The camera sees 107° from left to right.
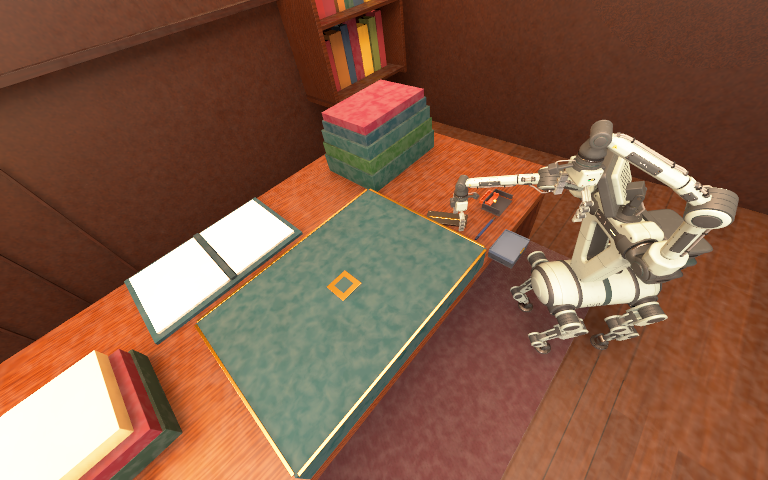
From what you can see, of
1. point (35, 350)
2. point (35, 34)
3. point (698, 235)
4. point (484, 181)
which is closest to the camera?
point (698, 235)

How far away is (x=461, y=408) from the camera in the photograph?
161.5 centimetres

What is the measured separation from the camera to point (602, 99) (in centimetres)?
244.0

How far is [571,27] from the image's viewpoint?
7.505ft

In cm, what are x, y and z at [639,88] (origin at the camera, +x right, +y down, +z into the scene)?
(200.5, -118.9, 223.9)

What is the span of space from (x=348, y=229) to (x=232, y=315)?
0.637 m

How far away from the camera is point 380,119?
1.605 m

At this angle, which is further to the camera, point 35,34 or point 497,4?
point 497,4

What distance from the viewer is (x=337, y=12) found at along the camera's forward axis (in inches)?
99.16

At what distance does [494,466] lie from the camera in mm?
1434

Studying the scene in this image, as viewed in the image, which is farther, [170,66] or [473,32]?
[473,32]

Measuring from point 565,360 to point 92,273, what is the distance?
3545 mm

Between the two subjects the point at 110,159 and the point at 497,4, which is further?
the point at 497,4

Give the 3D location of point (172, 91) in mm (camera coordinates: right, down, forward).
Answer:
(-1615, -1134, 2179)

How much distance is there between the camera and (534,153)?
3.069 meters

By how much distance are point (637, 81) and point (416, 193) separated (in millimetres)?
2066

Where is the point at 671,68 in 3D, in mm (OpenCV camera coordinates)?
(2073, -1237, 2058)

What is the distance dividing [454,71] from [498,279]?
95.22 inches

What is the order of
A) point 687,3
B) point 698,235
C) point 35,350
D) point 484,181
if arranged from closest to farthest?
point 698,235, point 484,181, point 35,350, point 687,3

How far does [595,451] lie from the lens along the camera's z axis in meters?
1.431

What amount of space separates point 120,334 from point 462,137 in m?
3.485

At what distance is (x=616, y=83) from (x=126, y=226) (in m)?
4.168

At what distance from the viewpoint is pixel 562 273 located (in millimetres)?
1421
